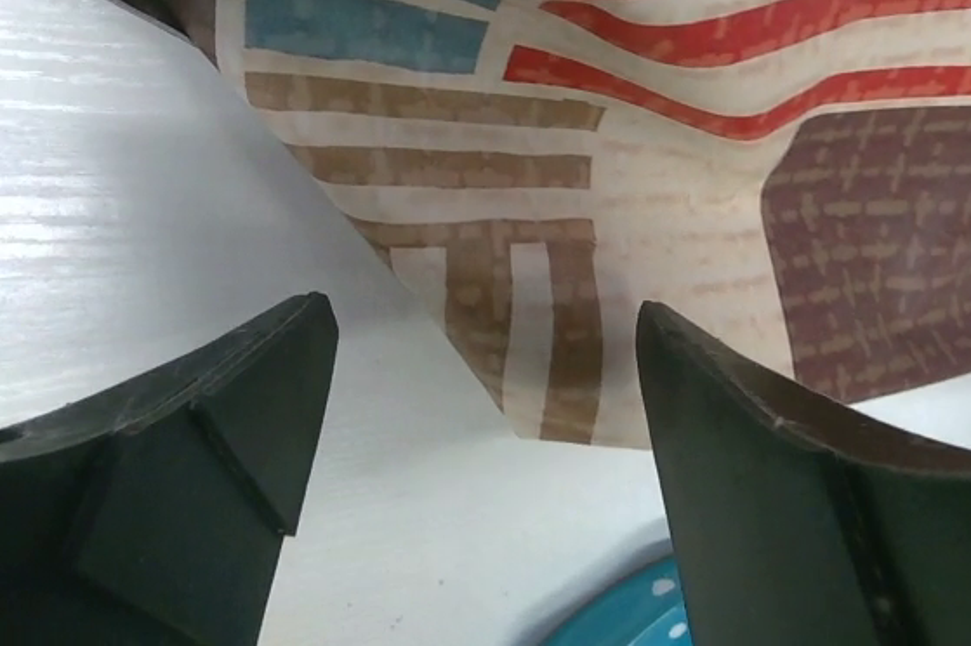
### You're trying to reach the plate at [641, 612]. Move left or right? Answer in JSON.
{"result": "right"}

